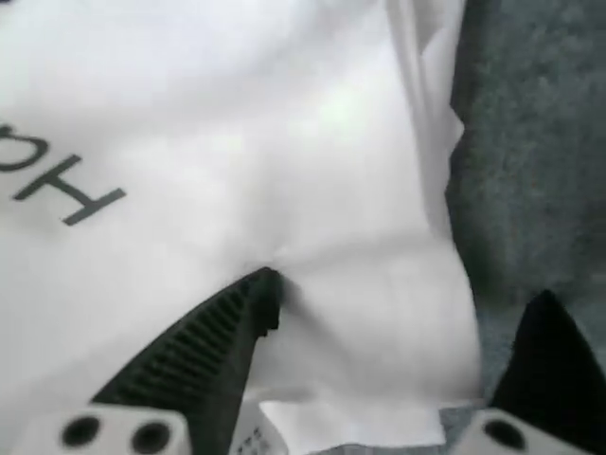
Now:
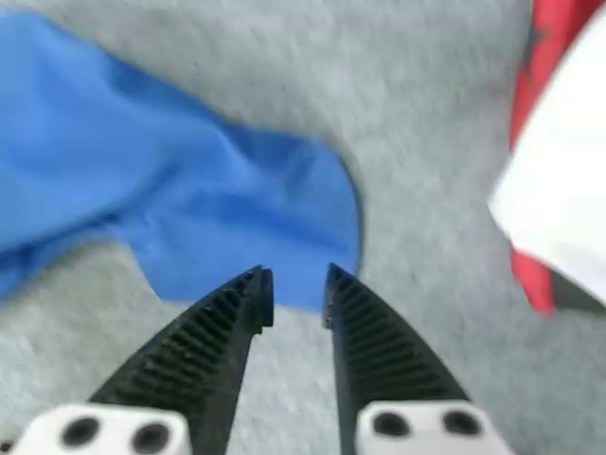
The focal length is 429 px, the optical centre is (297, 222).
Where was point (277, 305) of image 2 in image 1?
[348, 404]
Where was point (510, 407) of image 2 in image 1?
out of view
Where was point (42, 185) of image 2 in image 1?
out of view
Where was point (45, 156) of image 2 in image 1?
out of view
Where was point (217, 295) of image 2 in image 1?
on the gripper
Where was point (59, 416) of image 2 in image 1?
on the gripper
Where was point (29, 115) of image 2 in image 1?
out of view
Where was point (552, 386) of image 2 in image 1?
out of view
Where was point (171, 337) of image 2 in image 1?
on the gripper
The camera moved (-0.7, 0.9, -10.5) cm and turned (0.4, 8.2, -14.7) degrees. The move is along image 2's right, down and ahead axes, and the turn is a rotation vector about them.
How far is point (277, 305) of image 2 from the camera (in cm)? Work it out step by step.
Same point in image 1: (348, 404)
Lens distortion: small
Corrected for the turn = (348, 404) rotated by (-0.4, -8.2, 14.7) degrees = (239, 407)
Shift in y = 407 - 305 = 102 px
Pixels from centre = 407 - 222 = 185 px
Depth = (focal length * move down - pixels from centre * move ahead) / shift = (429 * 0.9 - 185 * (-10.5)) / 102 = (386.1 - (-1942.5)) / 102 = 2328.6 / 102 = 22.8 cm
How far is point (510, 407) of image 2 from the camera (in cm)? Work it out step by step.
Same point in image 1: out of view, so can't triangulate
Estimated depth ~ 24.1 cm
